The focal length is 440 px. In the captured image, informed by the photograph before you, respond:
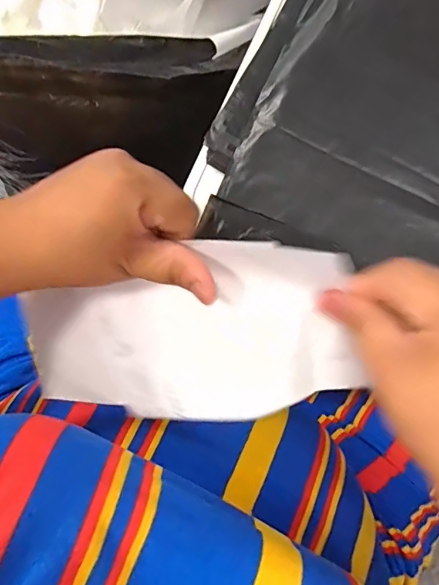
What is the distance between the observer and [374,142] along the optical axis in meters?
0.339

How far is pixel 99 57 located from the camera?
0.384 m

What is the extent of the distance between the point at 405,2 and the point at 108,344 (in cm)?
33.9

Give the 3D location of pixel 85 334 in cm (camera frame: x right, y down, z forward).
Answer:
(-8.0, 2.5, 26.3)

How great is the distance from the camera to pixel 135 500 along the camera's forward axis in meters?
0.194

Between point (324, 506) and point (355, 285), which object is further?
point (324, 506)

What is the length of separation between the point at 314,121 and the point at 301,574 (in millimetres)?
296

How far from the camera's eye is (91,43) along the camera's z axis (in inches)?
15.06

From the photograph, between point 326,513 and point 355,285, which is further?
point 326,513

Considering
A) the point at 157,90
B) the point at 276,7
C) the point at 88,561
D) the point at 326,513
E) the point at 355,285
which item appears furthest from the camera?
the point at 157,90

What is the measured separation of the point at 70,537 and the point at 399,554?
31.6 cm

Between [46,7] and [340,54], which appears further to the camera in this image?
[46,7]

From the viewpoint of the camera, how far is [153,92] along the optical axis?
44.5cm

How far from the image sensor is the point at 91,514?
182 mm

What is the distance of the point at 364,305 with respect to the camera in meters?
0.197

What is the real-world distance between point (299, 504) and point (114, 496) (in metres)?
0.135

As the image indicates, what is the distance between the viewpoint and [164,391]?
255mm

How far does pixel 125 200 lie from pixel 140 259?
0.029m

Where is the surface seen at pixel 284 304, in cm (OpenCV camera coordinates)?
(3.3, 0.6, 22.4)

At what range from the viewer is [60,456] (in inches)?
7.93

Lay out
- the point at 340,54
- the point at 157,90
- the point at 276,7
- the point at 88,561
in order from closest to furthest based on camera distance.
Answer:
the point at 88,561, the point at 340,54, the point at 276,7, the point at 157,90

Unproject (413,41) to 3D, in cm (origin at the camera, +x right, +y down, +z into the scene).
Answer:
(15.0, -19.4, 34.0)

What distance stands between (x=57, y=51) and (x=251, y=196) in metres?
0.205
